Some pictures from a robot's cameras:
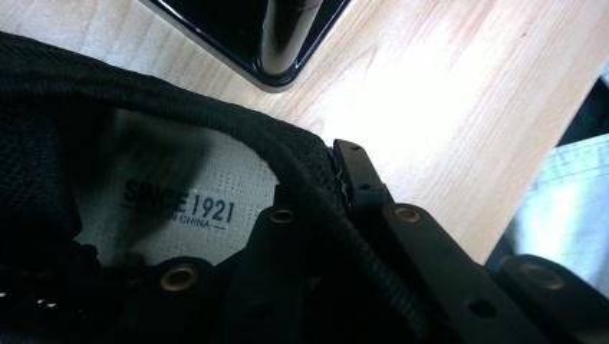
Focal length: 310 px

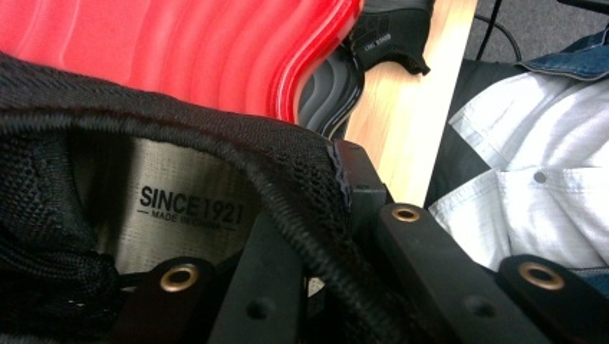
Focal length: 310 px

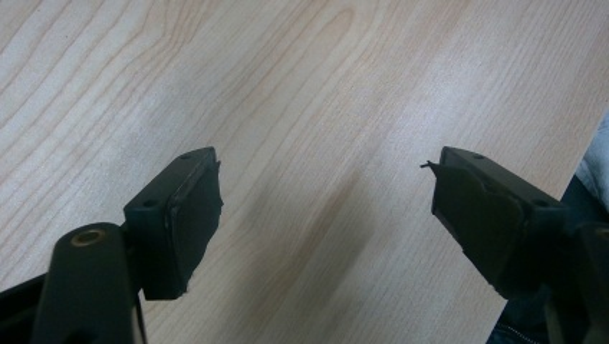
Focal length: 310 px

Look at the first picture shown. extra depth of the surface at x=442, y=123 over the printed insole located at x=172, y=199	4 cm.
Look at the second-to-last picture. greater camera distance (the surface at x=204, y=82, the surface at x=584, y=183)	The surface at x=584, y=183.
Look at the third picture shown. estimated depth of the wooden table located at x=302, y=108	13 cm.
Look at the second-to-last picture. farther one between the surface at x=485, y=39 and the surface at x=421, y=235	The surface at x=485, y=39.
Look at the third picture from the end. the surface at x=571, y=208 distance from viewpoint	25 cm.
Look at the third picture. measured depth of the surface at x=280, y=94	13 cm.
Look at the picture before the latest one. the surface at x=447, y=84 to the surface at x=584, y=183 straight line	23 cm.
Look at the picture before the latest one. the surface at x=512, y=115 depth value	53 cm.
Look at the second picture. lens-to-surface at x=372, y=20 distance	46 cm.
